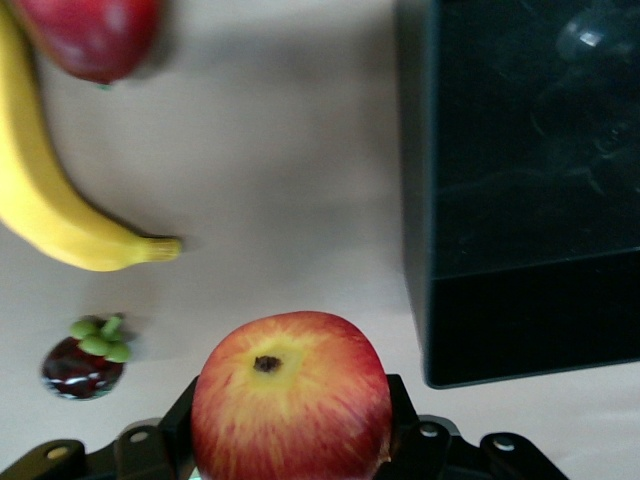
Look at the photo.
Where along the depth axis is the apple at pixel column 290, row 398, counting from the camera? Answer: about 0.106 meters
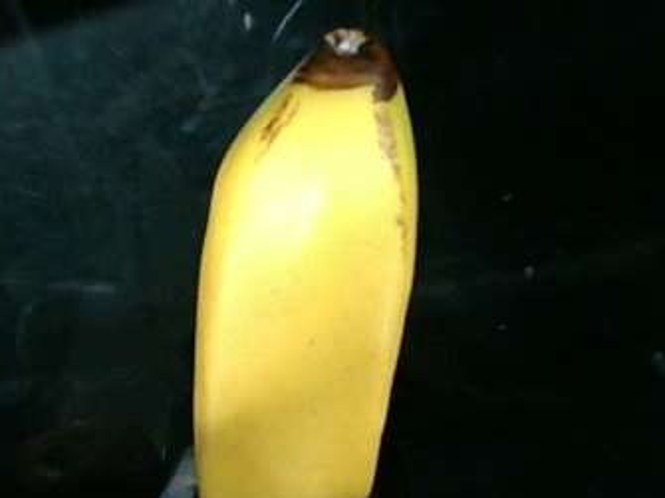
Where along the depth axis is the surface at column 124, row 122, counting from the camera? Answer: about 0.192 meters
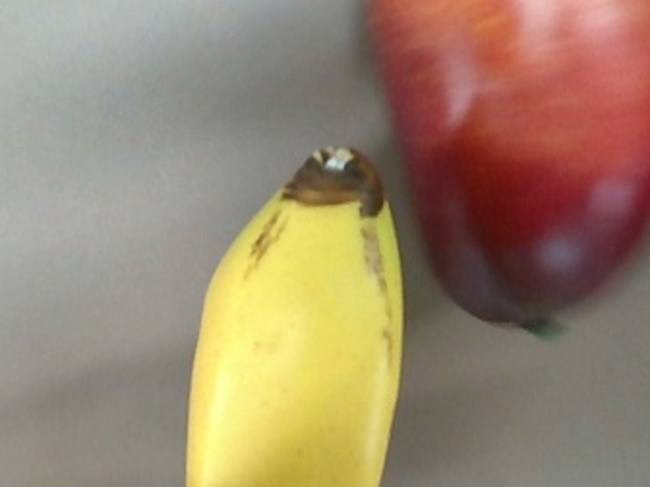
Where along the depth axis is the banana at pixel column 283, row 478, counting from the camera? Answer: about 0.124 meters
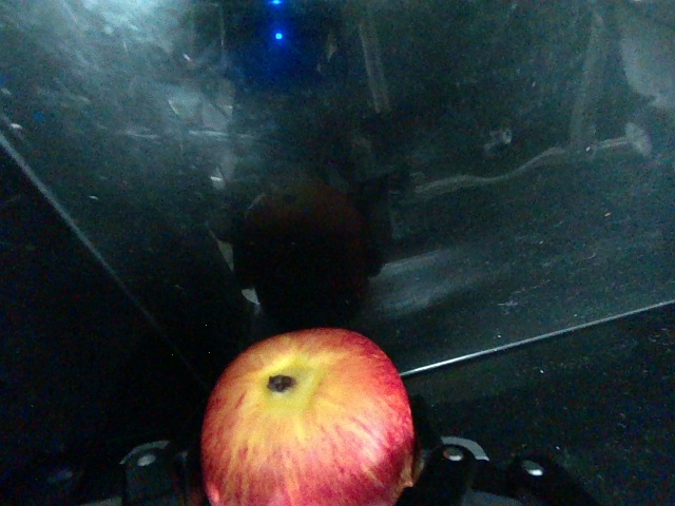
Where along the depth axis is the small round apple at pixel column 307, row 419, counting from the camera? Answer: about 0.112 meters
